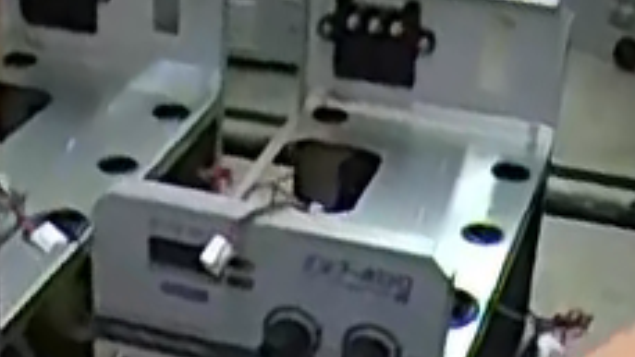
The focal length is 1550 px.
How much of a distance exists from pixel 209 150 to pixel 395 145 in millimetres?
151

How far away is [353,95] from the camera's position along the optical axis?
1.111 meters

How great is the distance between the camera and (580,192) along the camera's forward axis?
147.1cm

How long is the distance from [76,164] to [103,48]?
91 mm

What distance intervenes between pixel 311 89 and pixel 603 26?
72.6 cm

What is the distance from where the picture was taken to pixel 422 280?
72.7cm

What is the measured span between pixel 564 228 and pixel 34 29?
1.452 feet

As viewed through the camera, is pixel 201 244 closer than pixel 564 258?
Yes

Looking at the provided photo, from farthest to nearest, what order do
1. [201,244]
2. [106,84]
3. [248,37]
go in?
[248,37], [106,84], [201,244]

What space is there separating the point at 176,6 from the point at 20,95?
134 mm

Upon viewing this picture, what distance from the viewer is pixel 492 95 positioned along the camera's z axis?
3.598 ft

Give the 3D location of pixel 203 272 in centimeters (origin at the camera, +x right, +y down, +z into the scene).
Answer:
(-5.5, 4.6, 75.1)

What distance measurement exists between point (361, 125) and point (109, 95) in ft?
0.691

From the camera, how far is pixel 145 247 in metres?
0.756

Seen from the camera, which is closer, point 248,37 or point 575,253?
point 575,253

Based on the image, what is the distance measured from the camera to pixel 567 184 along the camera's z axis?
4.819 feet

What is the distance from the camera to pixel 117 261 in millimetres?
768

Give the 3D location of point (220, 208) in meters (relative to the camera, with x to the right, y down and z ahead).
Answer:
(-0.047, 0.015, 0.750)

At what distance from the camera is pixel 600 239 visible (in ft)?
4.158

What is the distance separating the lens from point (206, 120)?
1.133 m

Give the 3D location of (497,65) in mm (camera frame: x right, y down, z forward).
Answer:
(125, -79, 1081)

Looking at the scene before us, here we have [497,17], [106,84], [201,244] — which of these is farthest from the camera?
[106,84]

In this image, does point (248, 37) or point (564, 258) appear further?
point (248, 37)
